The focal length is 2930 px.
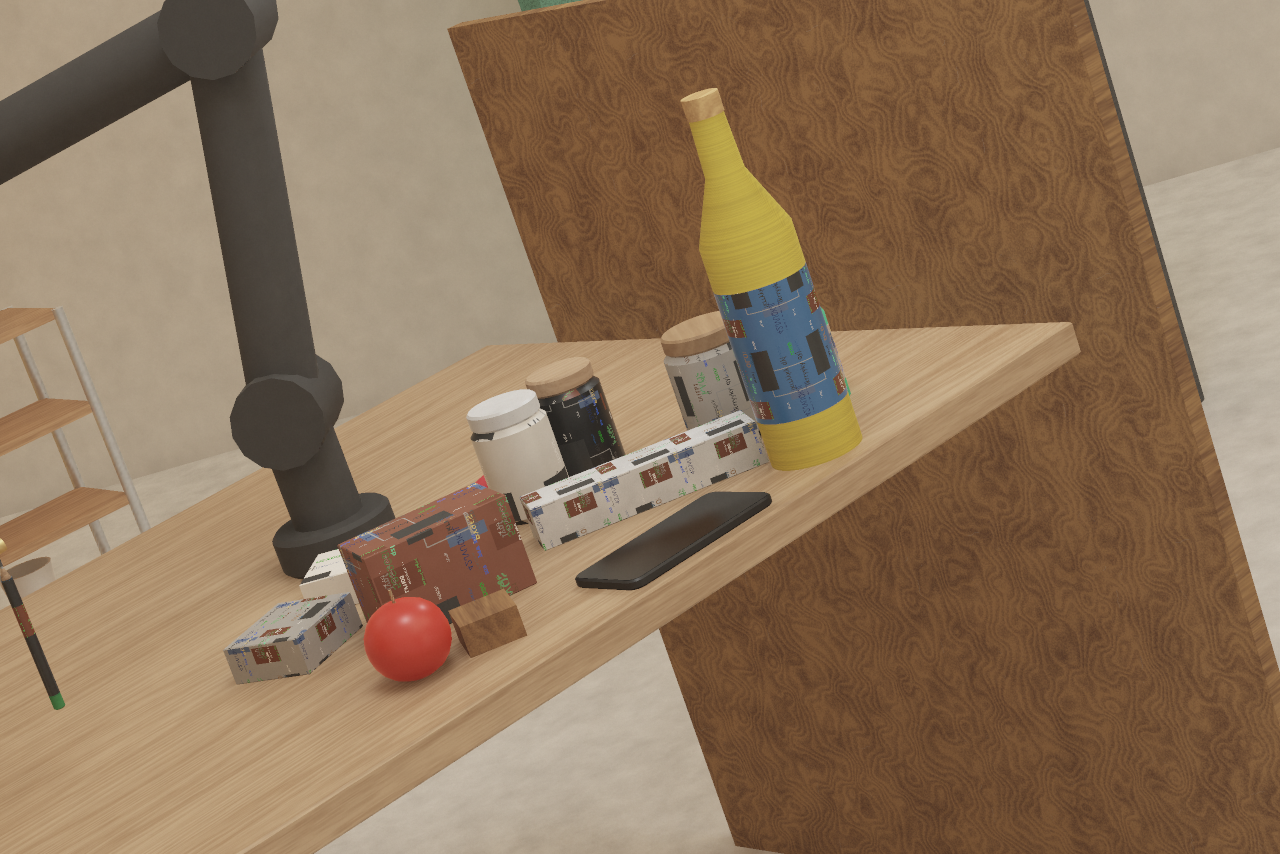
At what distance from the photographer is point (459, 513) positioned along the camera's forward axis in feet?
7.28

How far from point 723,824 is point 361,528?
40.81 inches

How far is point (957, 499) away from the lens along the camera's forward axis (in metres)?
2.78

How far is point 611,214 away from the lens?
2.97 metres

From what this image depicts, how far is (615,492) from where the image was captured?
7.614 feet

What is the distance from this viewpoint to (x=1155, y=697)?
8.861 feet

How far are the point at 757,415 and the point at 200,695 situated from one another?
48.5cm

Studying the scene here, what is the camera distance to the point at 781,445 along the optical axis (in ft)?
7.55

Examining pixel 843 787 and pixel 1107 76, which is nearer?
pixel 843 787

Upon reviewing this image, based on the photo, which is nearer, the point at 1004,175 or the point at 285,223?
the point at 285,223

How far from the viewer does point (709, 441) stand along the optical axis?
233.0cm

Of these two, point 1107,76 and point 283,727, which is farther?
point 1107,76

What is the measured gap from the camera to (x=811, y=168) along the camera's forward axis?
8.961ft

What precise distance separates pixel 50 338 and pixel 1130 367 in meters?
3.67

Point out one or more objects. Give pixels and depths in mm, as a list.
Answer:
- box (644, 479): 2324 mm
- block (487, 623): 2131 mm

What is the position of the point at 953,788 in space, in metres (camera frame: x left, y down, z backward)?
(-0.318, 0.366, -2.970)

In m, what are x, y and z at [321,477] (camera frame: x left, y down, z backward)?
(0.266, 0.042, -2.451)

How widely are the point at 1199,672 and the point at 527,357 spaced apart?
29.39 inches
